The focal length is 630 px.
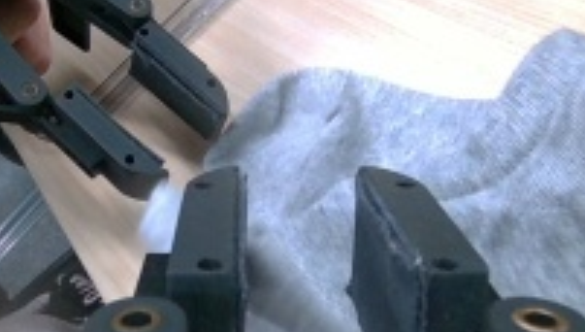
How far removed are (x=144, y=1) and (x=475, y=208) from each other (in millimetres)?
121

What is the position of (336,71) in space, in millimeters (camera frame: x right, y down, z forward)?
(14, -31, 207)

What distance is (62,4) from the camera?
0.719ft

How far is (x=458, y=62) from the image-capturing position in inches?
7.85

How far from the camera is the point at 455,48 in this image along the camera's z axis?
203 mm

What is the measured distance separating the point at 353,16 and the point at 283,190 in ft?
0.271

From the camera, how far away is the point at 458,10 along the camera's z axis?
212 millimetres

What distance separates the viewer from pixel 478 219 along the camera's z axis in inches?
5.48

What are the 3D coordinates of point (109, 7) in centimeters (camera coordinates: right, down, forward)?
(-5.8, -5.0, 19.8)

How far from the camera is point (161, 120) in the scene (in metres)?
0.252

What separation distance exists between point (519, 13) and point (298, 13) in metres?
0.086

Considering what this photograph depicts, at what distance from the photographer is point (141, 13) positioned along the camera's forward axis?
0.197 m

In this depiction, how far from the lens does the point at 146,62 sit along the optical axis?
198 millimetres

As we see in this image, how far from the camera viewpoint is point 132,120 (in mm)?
260

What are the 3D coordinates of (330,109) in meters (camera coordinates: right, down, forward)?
(0.011, -0.017, 0.198)
